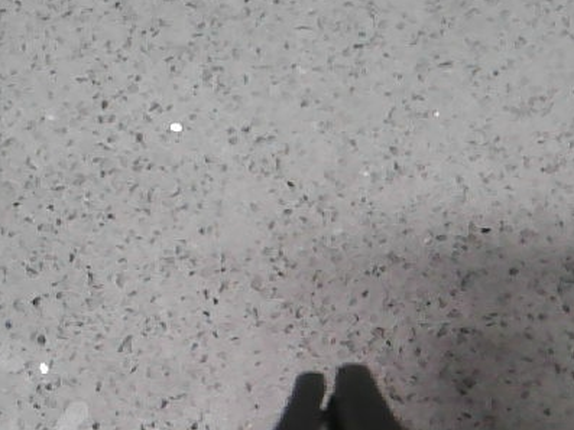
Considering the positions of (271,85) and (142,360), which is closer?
(142,360)

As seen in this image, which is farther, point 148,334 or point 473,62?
point 473,62

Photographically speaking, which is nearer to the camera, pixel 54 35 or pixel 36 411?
pixel 36 411

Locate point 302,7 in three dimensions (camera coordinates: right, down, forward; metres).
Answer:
(0.005, -0.067, 0.232)

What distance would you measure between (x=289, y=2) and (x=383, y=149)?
0.058 meters

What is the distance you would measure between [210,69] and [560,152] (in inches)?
4.43

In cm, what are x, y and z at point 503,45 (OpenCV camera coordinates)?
(7.0, -5.5, 22.8)

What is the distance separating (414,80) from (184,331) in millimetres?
105

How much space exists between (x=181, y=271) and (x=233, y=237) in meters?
0.018

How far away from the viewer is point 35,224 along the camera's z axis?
0.702ft

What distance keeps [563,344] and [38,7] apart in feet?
0.626

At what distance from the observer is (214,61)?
227 mm

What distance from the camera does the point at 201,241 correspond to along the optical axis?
21.2cm

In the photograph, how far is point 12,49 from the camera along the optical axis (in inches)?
8.98

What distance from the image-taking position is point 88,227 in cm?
21.4

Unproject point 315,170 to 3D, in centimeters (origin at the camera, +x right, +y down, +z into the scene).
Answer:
(0.9, -1.3, 21.8)

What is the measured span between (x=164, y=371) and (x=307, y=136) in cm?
8.2

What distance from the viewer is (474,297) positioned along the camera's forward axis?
20.7 cm

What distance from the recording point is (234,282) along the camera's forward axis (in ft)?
0.686

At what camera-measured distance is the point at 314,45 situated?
0.749 ft

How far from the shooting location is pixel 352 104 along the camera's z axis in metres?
0.223
